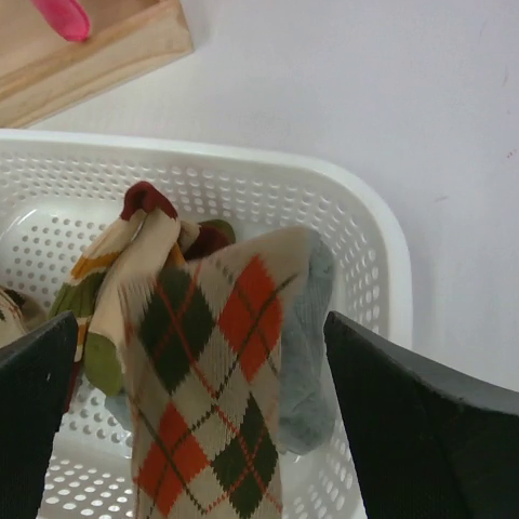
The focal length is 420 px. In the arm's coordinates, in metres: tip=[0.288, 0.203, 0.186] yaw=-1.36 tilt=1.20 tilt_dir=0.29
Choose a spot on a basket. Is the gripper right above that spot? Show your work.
Basket: at (185, 151)
Spot straight below the gripper: (249, 362)
Gap right in the image ~ -0.027 m
Gap up in the image ~ 0.127 m
Image right, in the arm's axes = (cos(yaw), sin(yaw)) = (cos(-1.36), sin(-1.36)) = (0.209, -0.978)
Image up, in the arm's axes = (-sin(yaw), cos(yaw)) = (0.978, 0.209)
Move = gap right * image right + gap up * image up = -0.027 * (0.209, -0.978) + 0.127 * (0.978, 0.209) = (0.119, 0.053) m
New position = tip + move = (0.288, 0.203) + (0.119, 0.053) = (0.407, 0.256) m
Distance to move = sqrt(0.119**2 + 0.053**2) = 0.130 m
Lined up (within 0.02 m)? 0.130 >= 0.02, so no
